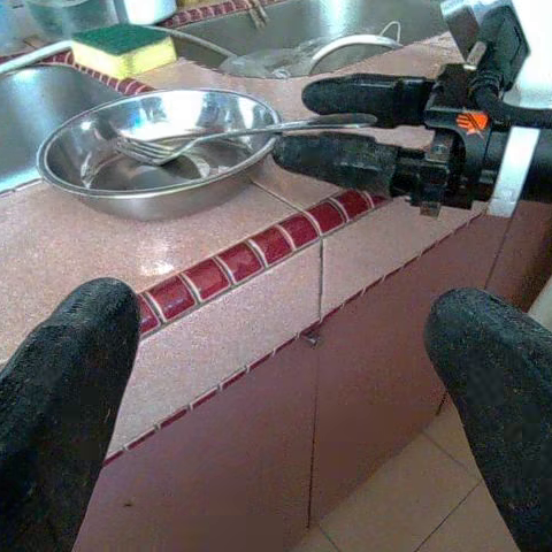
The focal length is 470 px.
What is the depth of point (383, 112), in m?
0.253
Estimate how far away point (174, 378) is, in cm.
23.4
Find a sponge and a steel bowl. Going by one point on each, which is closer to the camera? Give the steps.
Sponge: pixel (121, 50), depth ≈ 44.3 cm
Steel bowl: pixel (154, 202), depth ≈ 23.9 cm
Depths: 23.9 < 44.3
Answer: steel bowl
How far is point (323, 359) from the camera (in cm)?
45.6
